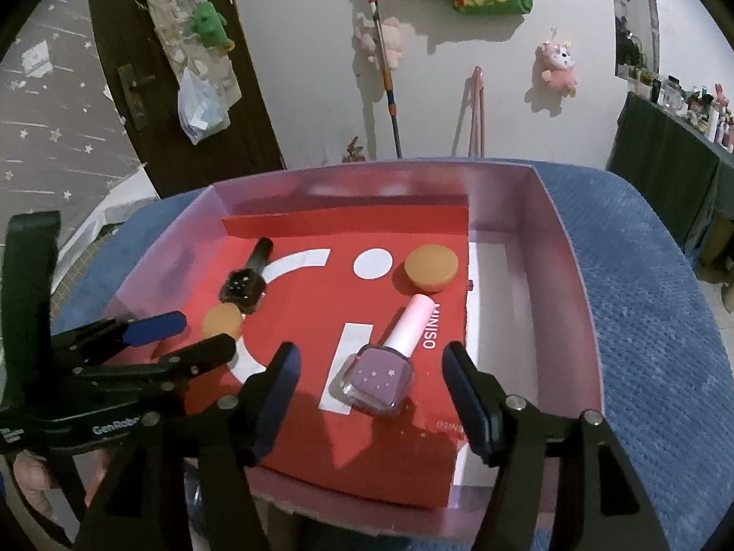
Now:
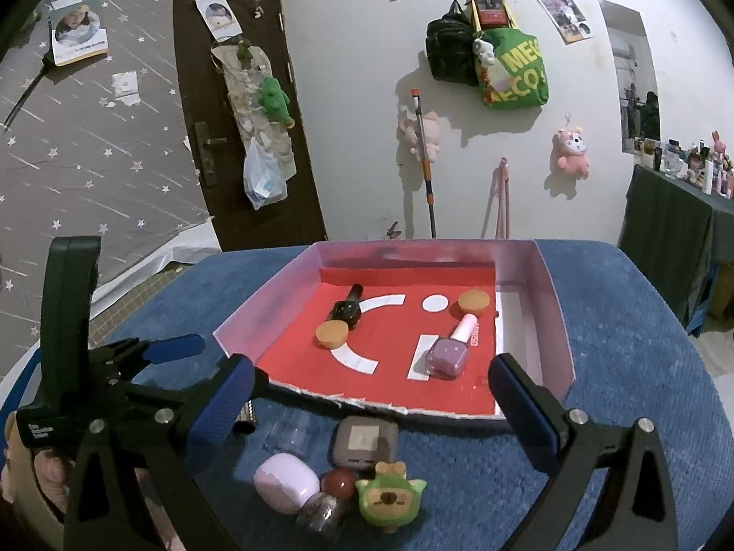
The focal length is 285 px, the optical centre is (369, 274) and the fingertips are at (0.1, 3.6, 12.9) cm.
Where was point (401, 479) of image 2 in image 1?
out of view
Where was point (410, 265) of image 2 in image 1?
[343, 203]
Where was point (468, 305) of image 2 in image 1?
[422, 276]
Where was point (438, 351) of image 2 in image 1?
[363, 374]
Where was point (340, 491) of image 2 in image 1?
out of view
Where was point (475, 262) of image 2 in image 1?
[438, 197]
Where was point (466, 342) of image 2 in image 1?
[412, 352]
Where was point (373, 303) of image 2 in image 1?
[284, 265]
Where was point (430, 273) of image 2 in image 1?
[370, 213]
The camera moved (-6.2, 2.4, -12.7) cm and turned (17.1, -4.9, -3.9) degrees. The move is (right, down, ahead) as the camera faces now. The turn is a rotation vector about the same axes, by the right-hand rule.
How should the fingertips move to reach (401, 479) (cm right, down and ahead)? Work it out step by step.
Same point in image 1: out of view, so can't triangulate
Estimated depth ≈ 14.6 cm
Right of the camera ≈ 2.0 cm
Down from the camera ≈ 13.0 cm
From the fingertips = (right, down, depth) - fingertips = (2.0, 13.0, 14.6) - (0.1, 3.6, 12.9) = (1.9, 9.4, 1.7) cm
Between the fingers? no
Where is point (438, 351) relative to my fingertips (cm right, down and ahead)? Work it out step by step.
Same point in image 1: (363, 374)
Lens distortion: small
Without the rotation = (363, 374) rotated by (-17.1, 4.9, 3.9) degrees = (377, 485)
Shift in y = 485 - 351 = 134 px
Pixels from centre = 485 - 274 = 211 px
Depth = (focal length × move down - pixels from centre × move ahead) / shift = (285 × 2.4 - 211 × (-12.7)) / 134 = (684 - (-2679.7)) / 134 = 3363.7 / 134 = 25.1 cm
Right of the camera ≈ 6.3 cm
Down from the camera ≈ 7.1 cm
From the fingertips = (right, down, depth) - fingertips = (6.3, 7.1, 25.1) - (0.1, 3.6, 12.9) = (6.2, 3.5, 12.2) cm
Between the fingers? no
